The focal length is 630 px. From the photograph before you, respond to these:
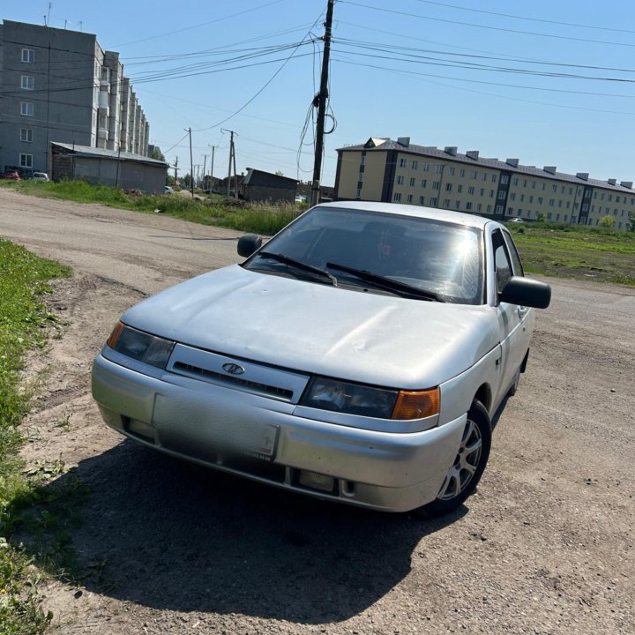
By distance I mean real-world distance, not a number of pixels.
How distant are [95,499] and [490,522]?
205cm

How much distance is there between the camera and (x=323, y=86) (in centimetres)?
2447

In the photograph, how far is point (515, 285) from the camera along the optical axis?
13.1 feet

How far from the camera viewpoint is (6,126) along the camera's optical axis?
240 ft

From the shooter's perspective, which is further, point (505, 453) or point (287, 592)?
point (505, 453)

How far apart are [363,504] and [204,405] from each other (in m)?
0.81

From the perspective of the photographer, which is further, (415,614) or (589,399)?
(589,399)

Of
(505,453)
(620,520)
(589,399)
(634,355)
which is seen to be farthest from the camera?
(634,355)

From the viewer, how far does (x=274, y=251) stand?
14.4 feet

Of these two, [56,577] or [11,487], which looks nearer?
[56,577]

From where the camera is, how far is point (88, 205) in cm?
2891

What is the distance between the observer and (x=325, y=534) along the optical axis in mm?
3072

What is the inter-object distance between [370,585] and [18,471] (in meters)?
1.92

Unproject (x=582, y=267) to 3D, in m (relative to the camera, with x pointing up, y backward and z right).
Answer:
(1.86, -23.62, 9.89)

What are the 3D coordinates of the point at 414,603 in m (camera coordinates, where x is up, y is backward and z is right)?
(-1.18, -2.60, 0.40)

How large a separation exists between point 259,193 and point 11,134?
33826mm

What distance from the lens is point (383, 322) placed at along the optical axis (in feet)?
10.7

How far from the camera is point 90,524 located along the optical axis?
2.92 meters

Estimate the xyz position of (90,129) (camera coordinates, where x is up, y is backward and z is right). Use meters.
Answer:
(22.64, -76.12, -27.30)

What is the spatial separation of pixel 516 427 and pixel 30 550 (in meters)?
3.62

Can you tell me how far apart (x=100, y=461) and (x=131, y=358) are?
0.84 meters

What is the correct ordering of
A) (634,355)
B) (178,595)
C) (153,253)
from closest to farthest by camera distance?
(178,595)
(634,355)
(153,253)

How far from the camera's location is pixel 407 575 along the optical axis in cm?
280
